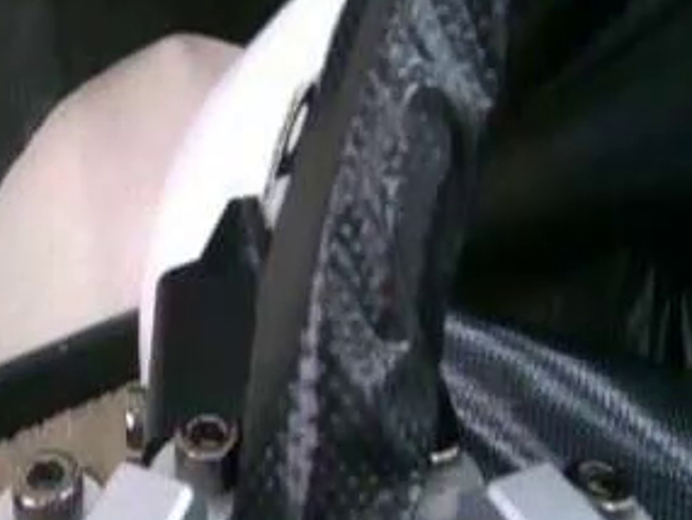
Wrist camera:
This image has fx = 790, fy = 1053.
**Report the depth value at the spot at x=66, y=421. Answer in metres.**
0.551

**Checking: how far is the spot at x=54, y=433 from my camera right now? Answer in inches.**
21.3

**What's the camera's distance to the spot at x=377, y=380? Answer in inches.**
3.5

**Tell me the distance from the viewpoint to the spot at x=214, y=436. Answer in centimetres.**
10.2

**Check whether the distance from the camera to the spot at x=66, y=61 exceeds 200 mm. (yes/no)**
yes

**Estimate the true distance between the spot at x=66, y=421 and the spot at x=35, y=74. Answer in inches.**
9.6

